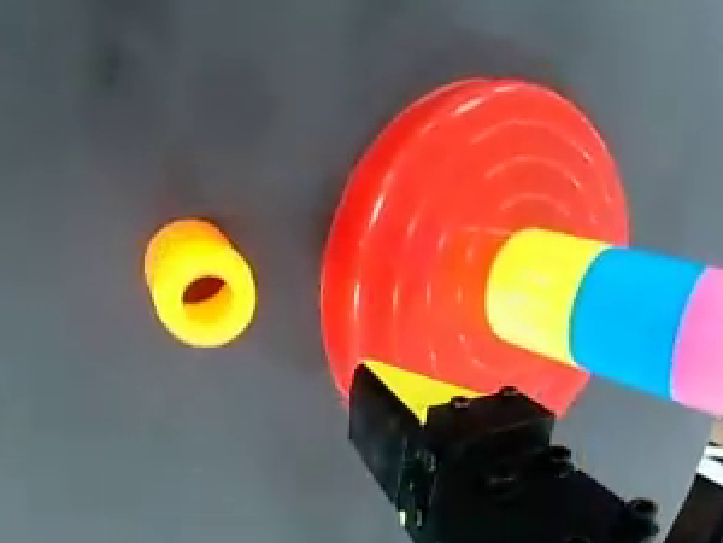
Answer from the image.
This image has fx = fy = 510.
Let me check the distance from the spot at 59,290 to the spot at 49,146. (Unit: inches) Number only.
2.1
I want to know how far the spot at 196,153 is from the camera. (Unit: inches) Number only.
6.7
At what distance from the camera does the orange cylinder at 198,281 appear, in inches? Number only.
5.4
